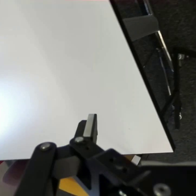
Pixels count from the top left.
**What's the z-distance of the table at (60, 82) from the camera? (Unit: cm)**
Depth: 64.2cm.

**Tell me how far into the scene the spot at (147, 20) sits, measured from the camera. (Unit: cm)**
Looks like 84.2cm.

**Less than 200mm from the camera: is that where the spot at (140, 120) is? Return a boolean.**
False

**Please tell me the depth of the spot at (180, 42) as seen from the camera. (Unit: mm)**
I'd estimate 1063mm.

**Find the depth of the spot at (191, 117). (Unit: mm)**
Somewhere near 1213mm.

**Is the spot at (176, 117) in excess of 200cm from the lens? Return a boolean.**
False

